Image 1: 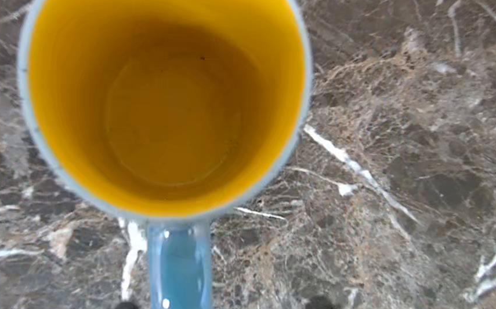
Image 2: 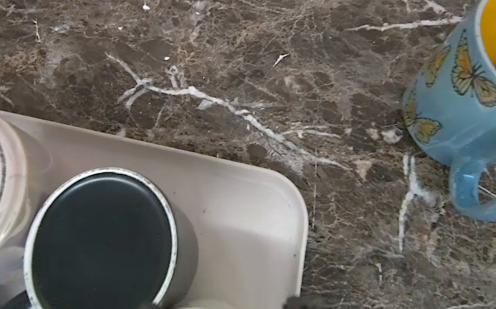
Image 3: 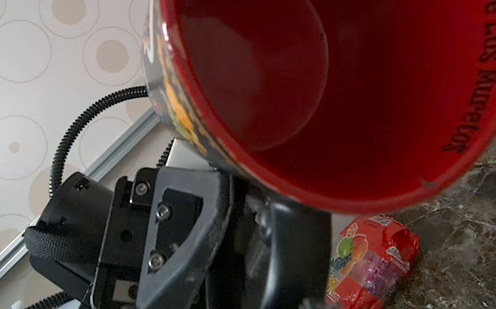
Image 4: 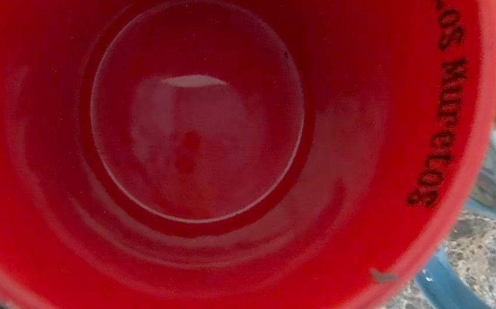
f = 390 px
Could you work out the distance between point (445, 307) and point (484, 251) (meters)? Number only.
0.075

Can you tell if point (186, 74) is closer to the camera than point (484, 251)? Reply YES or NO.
YES

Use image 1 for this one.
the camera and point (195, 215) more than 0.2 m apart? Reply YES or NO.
NO

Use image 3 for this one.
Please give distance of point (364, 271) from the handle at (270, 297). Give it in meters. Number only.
0.540

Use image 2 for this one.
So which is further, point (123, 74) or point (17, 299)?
point (123, 74)

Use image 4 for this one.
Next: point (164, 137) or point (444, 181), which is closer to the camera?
point (444, 181)

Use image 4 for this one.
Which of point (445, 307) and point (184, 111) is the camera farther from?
point (445, 307)

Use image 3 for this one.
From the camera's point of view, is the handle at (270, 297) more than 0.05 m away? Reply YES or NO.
YES

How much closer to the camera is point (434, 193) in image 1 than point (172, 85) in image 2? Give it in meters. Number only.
0.084

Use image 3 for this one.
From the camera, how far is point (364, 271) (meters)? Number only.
0.609

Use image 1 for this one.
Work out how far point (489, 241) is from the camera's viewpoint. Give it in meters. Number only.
0.254

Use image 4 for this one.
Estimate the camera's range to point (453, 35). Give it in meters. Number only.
0.072

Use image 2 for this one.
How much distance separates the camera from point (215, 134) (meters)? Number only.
0.323

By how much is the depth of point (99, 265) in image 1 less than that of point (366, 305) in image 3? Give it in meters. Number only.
0.382

